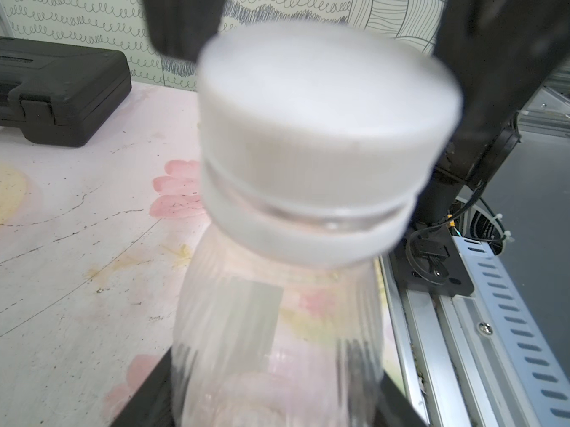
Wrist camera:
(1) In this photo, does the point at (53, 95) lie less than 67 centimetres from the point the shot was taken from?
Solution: yes
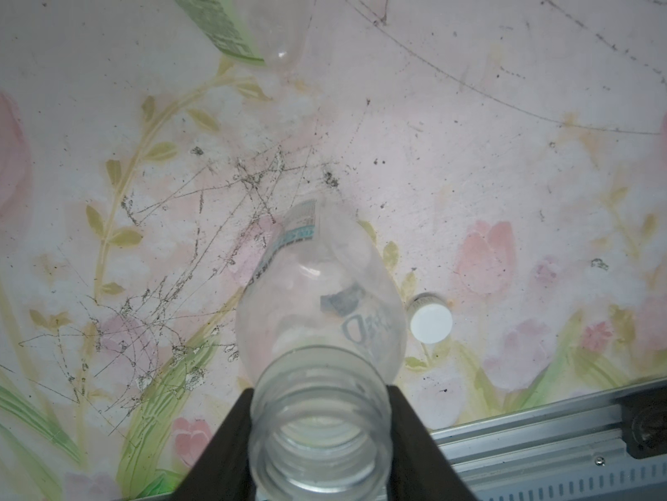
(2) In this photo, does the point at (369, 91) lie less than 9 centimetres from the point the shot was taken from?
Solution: no
